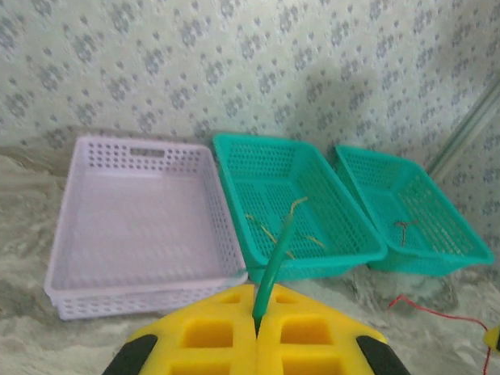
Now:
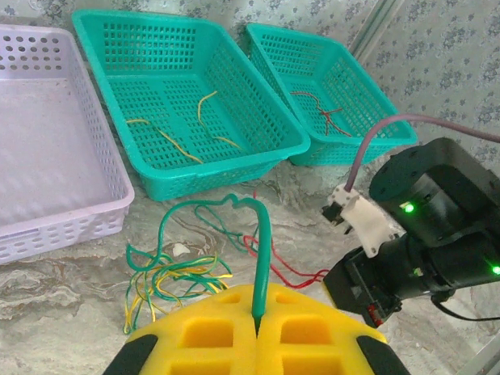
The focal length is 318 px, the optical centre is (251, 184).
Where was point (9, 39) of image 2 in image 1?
[171, 151]
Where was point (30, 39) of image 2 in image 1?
[183, 152]
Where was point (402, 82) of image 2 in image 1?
[480, 202]
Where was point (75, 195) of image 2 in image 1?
[197, 268]
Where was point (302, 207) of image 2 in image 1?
[376, 308]
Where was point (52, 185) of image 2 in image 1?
[182, 258]
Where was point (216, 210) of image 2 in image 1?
hidden
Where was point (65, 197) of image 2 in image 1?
[190, 268]
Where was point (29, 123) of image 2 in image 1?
[171, 209]
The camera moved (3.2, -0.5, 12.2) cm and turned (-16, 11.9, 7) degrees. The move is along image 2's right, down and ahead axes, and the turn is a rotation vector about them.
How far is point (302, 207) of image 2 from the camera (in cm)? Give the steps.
Same point in image 1: (376, 308)
Lens distortion: small
Corrected for the turn = (376, 308) rotated by (16, -11.9, -7) degrees = (307, 199)
Parallax in y = 199 - 207 = -8 px, too small to triangulate
Depth by eye ≈ 53.0 cm
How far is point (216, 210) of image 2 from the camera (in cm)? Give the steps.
Same point in image 1: hidden, so can't triangulate
Depth by eye ≈ 46.7 cm
